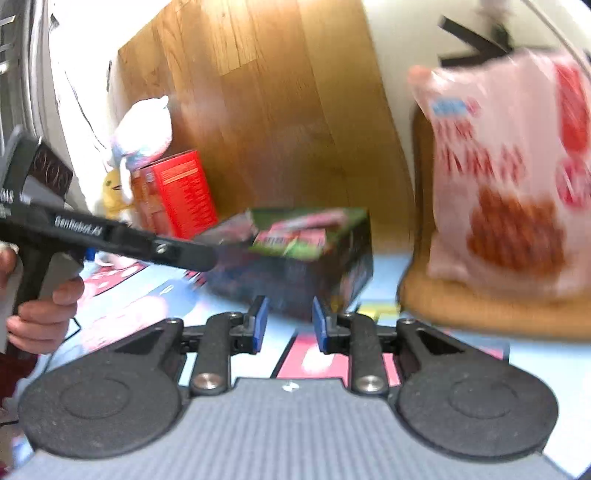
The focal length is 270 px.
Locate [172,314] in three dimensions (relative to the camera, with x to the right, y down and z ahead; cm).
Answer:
(-16.1, 10.8, 34.8)

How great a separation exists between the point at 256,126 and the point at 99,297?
0.442 m

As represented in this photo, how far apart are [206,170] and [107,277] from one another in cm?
33.3

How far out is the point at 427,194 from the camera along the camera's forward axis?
323 mm

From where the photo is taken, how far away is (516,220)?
0.195 meters

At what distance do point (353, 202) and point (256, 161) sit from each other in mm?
187

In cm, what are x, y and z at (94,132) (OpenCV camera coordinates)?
(-67.5, -36.5, 73.2)

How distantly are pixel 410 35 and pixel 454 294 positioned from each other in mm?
320

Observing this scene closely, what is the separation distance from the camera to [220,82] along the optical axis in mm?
434

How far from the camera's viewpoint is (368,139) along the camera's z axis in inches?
13.71

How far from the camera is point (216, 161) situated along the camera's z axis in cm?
53.4

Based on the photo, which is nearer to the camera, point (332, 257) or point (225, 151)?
point (332, 257)

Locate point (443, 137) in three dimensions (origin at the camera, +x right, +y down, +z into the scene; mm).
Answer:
(163, -104, 244)

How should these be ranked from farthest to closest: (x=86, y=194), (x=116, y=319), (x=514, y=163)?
(x=86, y=194) → (x=116, y=319) → (x=514, y=163)

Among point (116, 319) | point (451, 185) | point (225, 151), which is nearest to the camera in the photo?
point (451, 185)

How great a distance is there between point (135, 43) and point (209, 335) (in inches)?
30.09

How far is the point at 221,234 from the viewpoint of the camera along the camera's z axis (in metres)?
0.356

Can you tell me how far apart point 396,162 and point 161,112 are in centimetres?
46.8

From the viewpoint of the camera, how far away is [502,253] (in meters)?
0.215

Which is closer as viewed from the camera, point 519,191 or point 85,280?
point 519,191

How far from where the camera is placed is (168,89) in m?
0.517

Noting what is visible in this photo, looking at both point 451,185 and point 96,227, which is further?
point 451,185

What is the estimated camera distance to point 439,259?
0.971 ft
